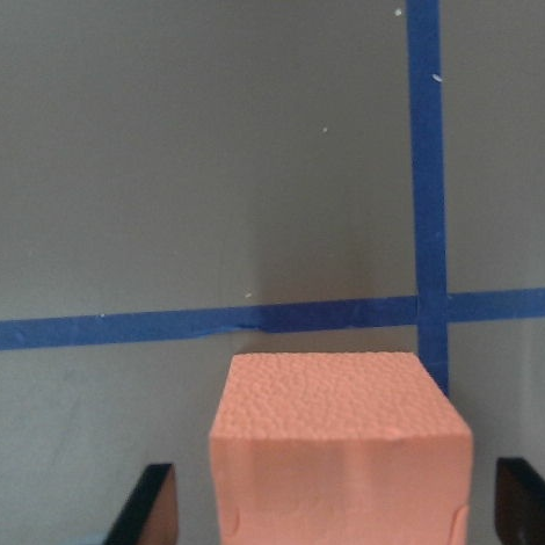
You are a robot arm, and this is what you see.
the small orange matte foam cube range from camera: 123mm
